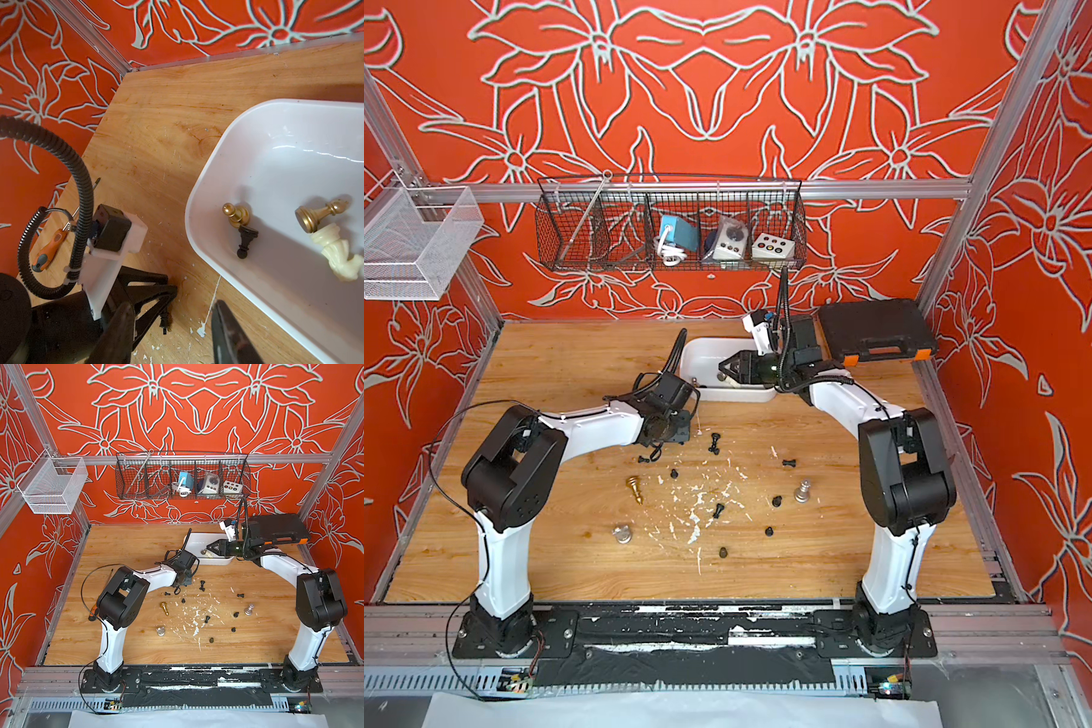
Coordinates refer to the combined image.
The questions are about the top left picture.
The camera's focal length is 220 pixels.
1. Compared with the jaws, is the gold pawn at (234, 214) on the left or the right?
Right.
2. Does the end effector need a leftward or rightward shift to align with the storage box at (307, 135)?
Right.
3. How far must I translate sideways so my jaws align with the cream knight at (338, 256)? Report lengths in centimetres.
13.6 centimetres right.
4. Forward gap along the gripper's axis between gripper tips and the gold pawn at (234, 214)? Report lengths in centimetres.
About 14.2 centimetres.
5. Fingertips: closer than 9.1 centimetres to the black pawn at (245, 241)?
Nope.
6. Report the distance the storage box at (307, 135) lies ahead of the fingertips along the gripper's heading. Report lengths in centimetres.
About 16.4 centimetres.
